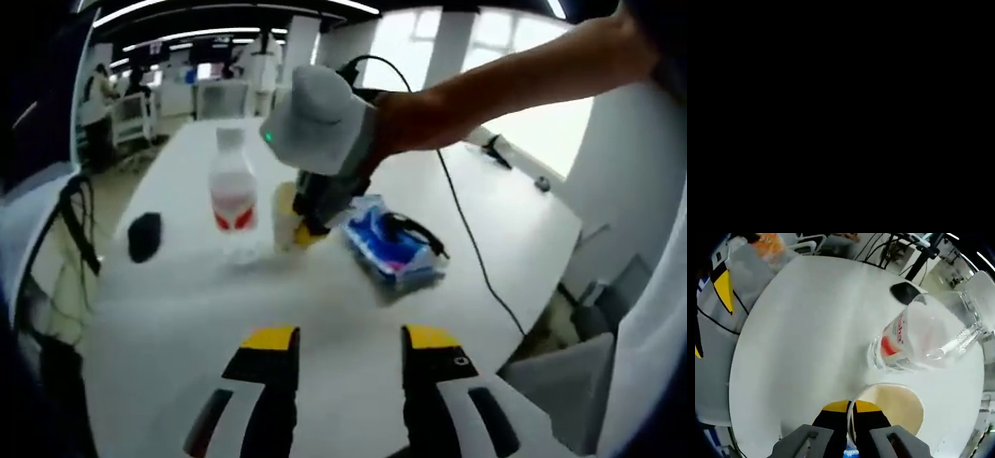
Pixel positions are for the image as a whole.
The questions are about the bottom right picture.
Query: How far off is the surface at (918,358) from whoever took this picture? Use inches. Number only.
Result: 2.3
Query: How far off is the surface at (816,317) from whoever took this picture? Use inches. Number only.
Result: 7.1
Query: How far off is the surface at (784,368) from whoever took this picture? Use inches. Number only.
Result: 5.9
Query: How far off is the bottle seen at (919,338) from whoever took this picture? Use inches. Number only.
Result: 2.1
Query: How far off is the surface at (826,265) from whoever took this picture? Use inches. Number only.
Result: 8.9
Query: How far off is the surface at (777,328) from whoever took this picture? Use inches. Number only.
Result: 6.6
